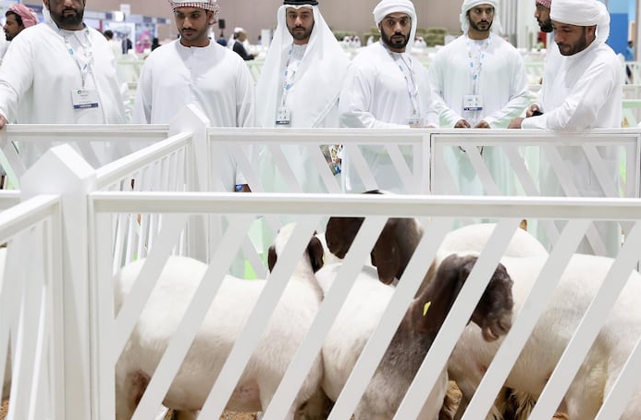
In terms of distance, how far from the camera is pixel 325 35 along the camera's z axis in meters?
4.65

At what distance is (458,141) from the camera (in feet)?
10.7

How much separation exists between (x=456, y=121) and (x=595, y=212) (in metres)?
2.79

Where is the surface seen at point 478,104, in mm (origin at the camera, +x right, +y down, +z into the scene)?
(811, -543, 4678)

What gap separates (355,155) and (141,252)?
0.91 metres

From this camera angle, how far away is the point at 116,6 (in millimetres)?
30517

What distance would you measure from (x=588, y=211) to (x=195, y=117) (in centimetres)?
179

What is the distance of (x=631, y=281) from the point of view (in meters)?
2.15

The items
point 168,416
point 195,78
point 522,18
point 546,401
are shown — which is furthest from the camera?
point 522,18

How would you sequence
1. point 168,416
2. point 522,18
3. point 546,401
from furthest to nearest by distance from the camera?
point 522,18, point 168,416, point 546,401

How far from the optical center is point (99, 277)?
5.92ft

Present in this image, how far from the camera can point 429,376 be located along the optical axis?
69.6 inches

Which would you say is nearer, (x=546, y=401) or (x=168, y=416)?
(x=546, y=401)

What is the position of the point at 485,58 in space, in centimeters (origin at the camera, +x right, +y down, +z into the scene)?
(85, -78, 470)

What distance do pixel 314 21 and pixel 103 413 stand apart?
122 inches

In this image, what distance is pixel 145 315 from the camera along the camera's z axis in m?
2.15

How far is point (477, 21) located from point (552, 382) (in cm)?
335

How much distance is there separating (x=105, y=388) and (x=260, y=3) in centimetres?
2949

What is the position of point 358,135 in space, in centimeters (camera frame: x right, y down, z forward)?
(14, -27, 327)

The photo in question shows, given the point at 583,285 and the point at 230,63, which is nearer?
the point at 583,285

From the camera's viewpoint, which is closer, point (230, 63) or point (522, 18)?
point (230, 63)

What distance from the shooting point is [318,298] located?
2.19 m

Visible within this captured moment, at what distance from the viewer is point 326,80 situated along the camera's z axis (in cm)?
454
